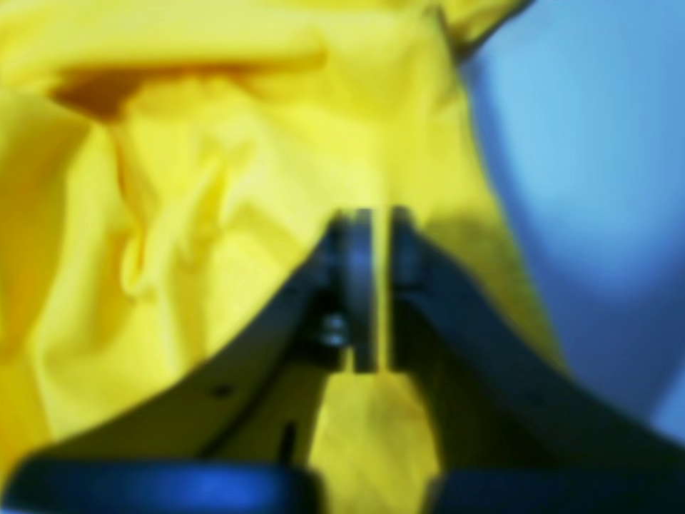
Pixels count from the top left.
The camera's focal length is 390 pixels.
Looking at this photo, what's the depth of the point at (486, 111)?
1. 2.8 inches 2. 1.4 inches 3. 5.7 inches 4. 11.3 inches
3

How far does the point at (559, 333) lie from the point of view of this shot?
1. 1.4 inches 2. 3.5 inches 3. 5.5 inches 4. 2.2 inches
3

Is the point at (550, 200) nearer to the camera than the point at (464, 309), or the other way round?
1. the point at (464, 309) 2. the point at (550, 200)
1

The point at (589, 301) is it farther from camera than the point at (470, 369)?
1. No 2. Yes
2

What's the distance from my viewpoint to the point at (646, 68)?
1. 9.5 inches 2. 5.4 inches
2

Next, the distance between the point at (486, 111) and the point at (464, 309).
1. 3.9 inches 2. 1.9 inches
1

